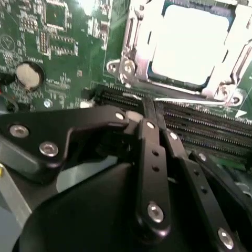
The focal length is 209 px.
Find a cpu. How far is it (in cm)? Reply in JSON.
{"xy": [189, 43], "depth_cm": 13.1}
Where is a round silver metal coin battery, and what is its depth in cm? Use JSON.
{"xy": [29, 76], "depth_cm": 16.6}
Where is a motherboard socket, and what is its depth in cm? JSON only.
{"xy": [138, 57], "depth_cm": 14.2}
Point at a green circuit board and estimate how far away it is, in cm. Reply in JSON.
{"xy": [65, 47], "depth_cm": 15.4}
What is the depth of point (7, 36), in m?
0.157
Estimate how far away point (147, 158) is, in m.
0.085
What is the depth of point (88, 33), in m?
0.145
